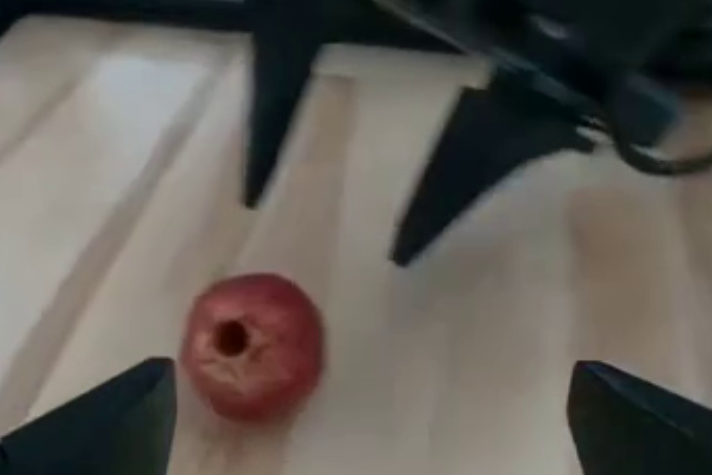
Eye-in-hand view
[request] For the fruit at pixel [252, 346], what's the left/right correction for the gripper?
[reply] left 1 inch
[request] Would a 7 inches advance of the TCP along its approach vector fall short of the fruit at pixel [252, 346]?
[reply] no
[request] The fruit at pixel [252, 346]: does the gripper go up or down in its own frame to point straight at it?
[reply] down
